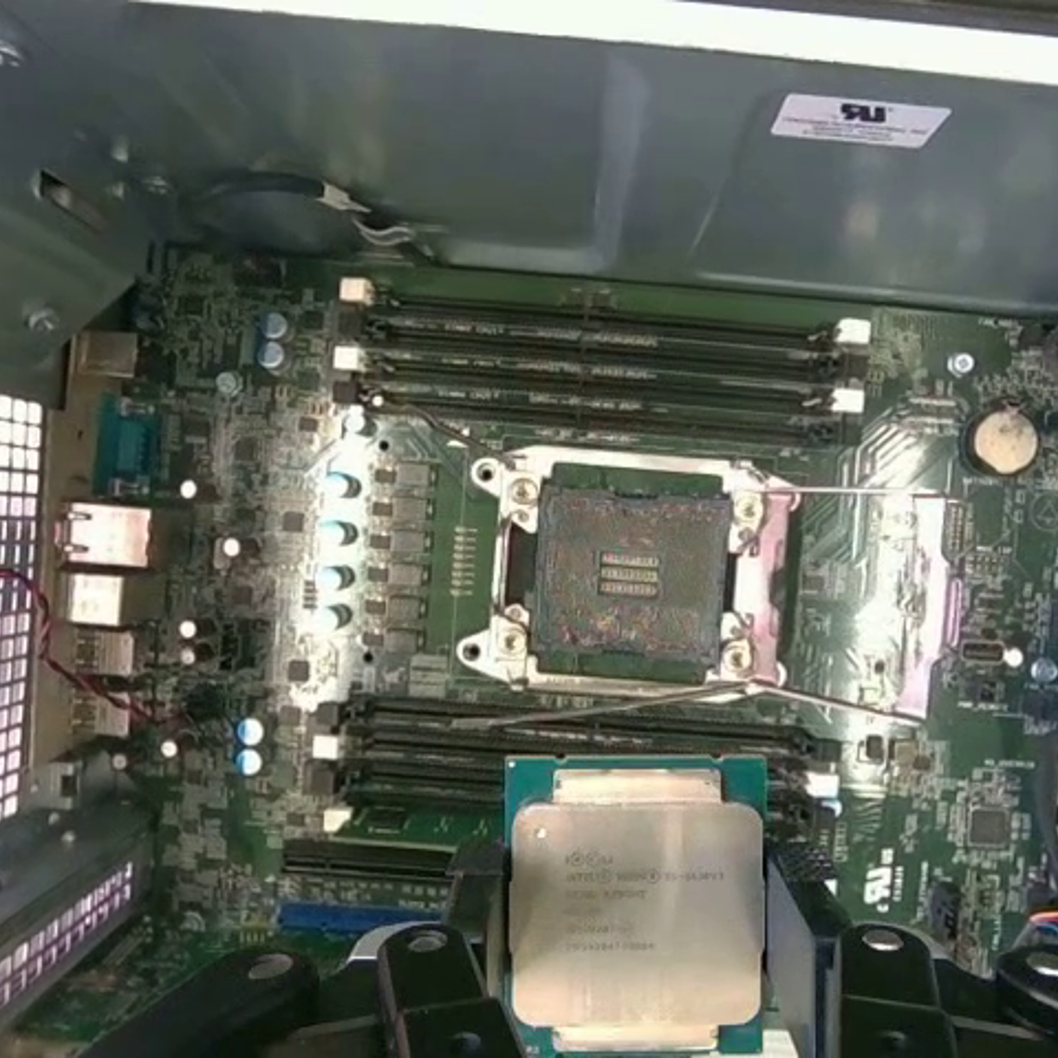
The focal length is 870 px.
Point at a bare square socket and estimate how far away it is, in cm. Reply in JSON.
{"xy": [635, 578], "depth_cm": 27.3}
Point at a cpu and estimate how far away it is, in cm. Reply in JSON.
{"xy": [635, 913], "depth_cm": 14.4}
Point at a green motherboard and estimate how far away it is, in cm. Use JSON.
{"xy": [214, 554], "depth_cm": 27.3}
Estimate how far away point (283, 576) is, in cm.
27.4
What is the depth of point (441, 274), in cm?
27.2
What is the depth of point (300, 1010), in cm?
9.5
